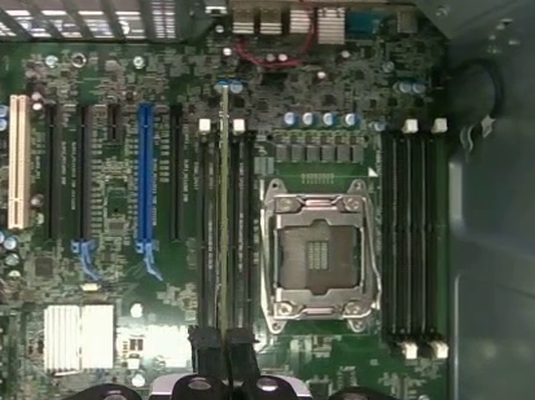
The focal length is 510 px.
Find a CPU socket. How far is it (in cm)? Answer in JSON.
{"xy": [320, 276], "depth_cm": 34.0}
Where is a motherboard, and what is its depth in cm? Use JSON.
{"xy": [167, 189], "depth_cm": 34.1}
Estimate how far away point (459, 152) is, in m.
0.34
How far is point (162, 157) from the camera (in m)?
0.34
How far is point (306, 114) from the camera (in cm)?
33.8
